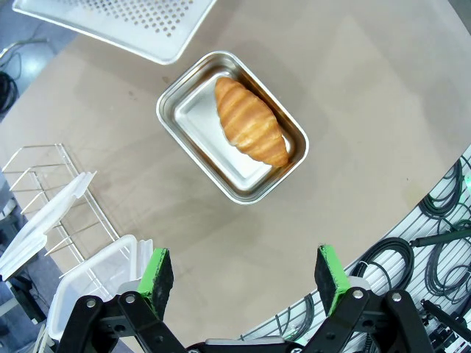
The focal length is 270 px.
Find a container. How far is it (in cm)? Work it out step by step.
Pixel: (187, 112)
Endpoints: (195, 161), (270, 93)
Apparent size = √((270 - 195)² + (161 - 93)²) = 101 px
Physical size ≈ 13.1 cm
Distance from the camera = focal length · physical size / apparent size = 270 · 13.1 / 101 = 35.0 cm
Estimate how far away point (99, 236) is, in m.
0.398
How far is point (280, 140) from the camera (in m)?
0.343
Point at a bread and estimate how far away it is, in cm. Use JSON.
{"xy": [251, 126], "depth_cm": 33.5}
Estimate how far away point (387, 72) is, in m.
0.368
